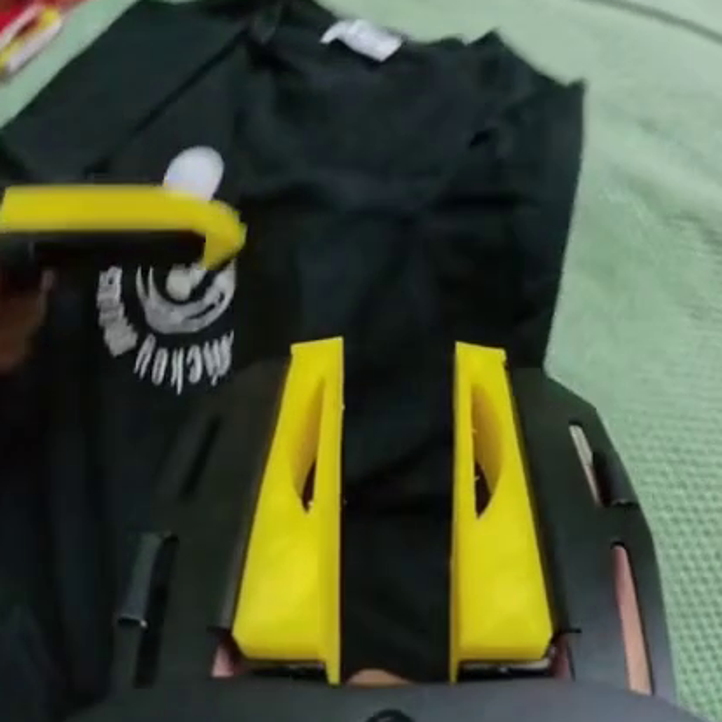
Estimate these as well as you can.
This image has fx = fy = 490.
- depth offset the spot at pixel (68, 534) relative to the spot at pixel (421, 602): 1.8 inches
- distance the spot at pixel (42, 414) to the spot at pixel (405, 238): 10.3 inches
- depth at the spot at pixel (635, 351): 9.5 inches
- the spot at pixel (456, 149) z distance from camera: 10.9 inches
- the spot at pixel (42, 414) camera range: 11.4 inches
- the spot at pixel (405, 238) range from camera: 10.8 inches
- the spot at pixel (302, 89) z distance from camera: 12.2 inches
